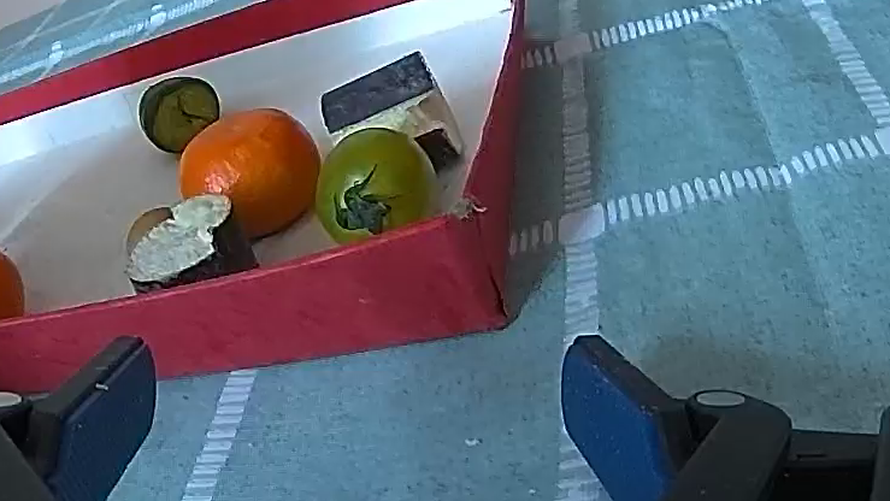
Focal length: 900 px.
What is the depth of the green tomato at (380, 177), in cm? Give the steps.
Physical size ≈ 3.2 cm
Edge pixels: (315, 201), (429, 160)
Size in the image = √((429 − 315)² + (201 − 160)²) = 121 px
Depth = focal length × physical size / size in the image = 900 × 3.2 / 121 = 23.8 cm
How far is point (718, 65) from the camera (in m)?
0.262
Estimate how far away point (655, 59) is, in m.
0.282
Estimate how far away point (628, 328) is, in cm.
18.6
